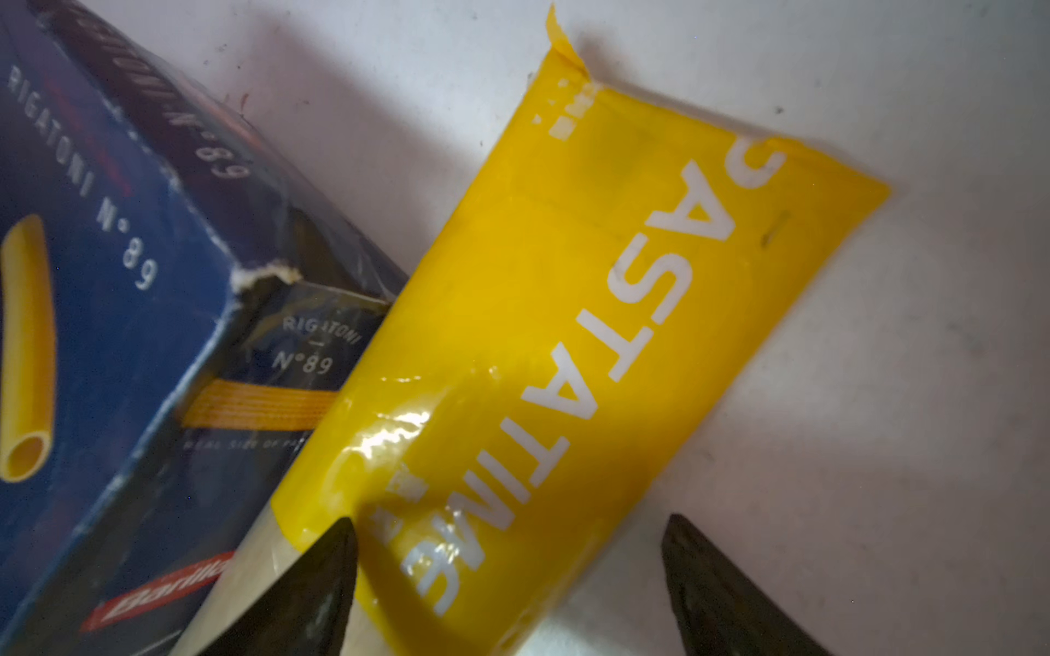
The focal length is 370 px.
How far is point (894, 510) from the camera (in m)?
0.081
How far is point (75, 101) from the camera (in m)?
0.085
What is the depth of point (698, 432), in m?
0.096
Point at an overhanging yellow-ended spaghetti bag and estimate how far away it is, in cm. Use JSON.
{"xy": [640, 233], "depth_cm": 7.9}
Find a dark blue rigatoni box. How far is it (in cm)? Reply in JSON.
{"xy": [198, 294], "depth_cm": 6.7}
